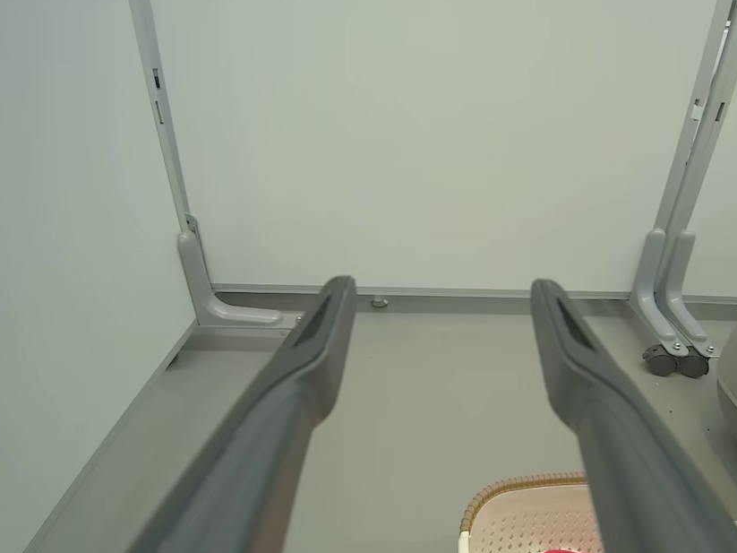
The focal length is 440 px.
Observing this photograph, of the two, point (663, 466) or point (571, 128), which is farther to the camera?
point (571, 128)

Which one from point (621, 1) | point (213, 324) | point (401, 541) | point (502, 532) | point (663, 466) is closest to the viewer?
point (663, 466)

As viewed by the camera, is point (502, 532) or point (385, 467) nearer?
point (502, 532)

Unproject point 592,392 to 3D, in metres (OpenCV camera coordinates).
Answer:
(0.038, 0.020, 0.070)

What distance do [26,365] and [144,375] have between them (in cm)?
22.5

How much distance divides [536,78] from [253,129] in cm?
51.4

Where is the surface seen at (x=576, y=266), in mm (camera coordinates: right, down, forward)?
(451, -21, 897)

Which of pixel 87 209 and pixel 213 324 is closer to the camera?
pixel 87 209

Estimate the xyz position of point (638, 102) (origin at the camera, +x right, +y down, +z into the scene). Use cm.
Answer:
(49.3, -32.0, 72.9)

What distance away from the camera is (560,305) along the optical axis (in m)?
0.09

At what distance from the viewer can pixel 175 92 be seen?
2.607 ft

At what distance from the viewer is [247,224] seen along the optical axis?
0.91 m

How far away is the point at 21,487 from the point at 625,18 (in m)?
1.04

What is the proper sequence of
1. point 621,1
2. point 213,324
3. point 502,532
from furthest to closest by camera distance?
point 213,324
point 621,1
point 502,532

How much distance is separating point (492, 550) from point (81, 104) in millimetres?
709

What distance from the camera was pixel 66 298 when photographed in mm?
543

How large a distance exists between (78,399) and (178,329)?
247mm

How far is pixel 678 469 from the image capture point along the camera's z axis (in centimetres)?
5.6

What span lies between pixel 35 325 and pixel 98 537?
303mm

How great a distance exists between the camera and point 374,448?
2.275 feet

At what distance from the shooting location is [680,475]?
0.179ft

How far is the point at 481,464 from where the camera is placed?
654mm

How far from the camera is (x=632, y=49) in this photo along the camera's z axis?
691mm
